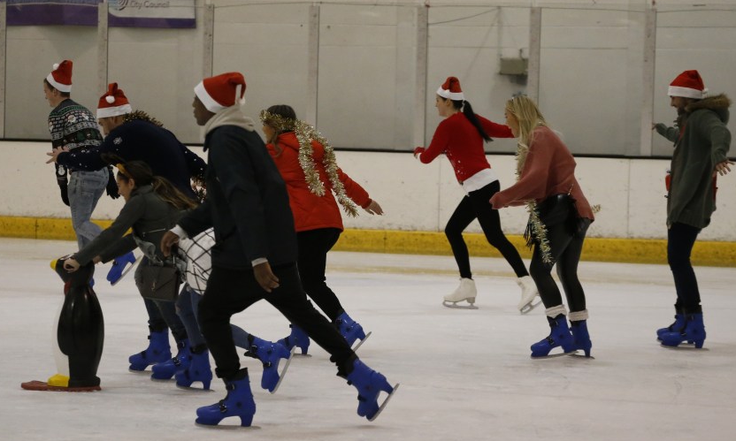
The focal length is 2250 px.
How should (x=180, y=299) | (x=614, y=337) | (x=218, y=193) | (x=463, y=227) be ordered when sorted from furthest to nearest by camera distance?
(x=463, y=227), (x=614, y=337), (x=180, y=299), (x=218, y=193)

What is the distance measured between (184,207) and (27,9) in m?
19.6

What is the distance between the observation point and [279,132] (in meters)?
11.8

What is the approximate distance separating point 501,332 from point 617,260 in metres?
9.85

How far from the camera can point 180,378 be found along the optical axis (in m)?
9.99

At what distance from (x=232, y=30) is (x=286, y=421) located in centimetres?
1890

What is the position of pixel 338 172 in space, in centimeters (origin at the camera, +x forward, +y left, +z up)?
(1227, 16, 26)

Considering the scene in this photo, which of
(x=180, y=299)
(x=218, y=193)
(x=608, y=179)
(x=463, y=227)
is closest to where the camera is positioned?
(x=218, y=193)

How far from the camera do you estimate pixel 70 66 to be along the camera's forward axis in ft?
51.6

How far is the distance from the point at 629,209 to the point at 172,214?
46.6 ft

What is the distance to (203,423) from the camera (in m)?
8.54

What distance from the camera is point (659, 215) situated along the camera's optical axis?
2361cm

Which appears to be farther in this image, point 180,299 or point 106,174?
point 106,174

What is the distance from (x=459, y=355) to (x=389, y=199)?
12.5 metres

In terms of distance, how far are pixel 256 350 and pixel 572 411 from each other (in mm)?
1465

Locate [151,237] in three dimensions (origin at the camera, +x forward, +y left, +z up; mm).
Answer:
(9936, 958, -74)

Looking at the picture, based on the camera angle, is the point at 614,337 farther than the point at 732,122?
No

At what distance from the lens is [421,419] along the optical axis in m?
9.02

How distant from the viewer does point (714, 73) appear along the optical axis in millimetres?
26547

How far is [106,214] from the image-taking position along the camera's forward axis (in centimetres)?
2600

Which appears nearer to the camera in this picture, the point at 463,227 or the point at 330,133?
the point at 463,227

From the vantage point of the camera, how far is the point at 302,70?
27805 mm

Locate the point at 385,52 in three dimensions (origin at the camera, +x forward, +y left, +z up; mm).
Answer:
(28254, -217, 2114)
